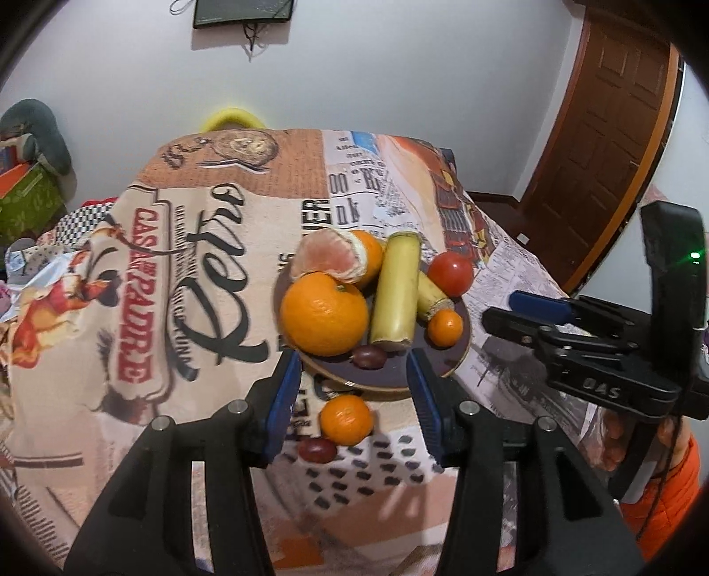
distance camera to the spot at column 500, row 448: 56mm.
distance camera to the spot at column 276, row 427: 75mm.
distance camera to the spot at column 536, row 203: 1737mm.
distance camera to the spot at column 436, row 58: 980mm.
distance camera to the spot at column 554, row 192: 1556mm.
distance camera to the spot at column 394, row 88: 1080mm.
